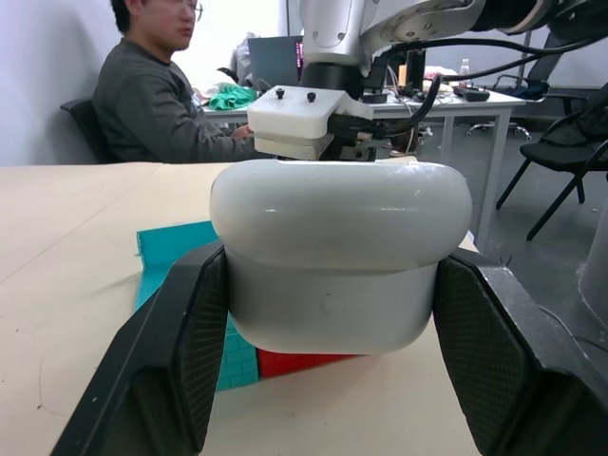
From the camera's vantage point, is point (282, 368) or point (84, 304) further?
point (84, 304)

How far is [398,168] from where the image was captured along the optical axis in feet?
0.256

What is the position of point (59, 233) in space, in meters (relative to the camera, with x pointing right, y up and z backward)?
(-0.288, -0.005, -0.440)

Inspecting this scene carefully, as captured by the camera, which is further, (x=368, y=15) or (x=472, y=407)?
(x=368, y=15)

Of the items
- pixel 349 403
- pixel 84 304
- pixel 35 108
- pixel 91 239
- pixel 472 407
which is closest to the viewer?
pixel 472 407

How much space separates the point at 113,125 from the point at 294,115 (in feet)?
2.680

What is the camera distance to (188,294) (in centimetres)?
7.0

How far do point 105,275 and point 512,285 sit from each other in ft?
1.183

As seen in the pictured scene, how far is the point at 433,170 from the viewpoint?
7.8 cm

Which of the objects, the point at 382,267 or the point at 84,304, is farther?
the point at 84,304

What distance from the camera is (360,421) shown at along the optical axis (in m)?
0.207

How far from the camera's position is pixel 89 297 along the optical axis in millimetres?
319

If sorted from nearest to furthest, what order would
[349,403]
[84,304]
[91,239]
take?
1. [349,403]
2. [84,304]
3. [91,239]

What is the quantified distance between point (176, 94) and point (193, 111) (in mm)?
55

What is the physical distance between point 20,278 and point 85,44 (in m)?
0.857

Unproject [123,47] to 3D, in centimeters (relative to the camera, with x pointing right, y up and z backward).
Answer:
(-41.6, 41.8, -86.2)

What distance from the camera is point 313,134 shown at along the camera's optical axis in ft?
0.673

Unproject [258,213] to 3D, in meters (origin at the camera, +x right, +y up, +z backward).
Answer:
(-0.009, 0.003, -0.075)

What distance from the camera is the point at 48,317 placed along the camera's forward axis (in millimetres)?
296

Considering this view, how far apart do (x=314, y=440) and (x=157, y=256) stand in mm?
216

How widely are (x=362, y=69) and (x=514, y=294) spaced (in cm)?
24.7

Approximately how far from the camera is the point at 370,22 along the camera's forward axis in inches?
10.12

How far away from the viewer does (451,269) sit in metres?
0.085
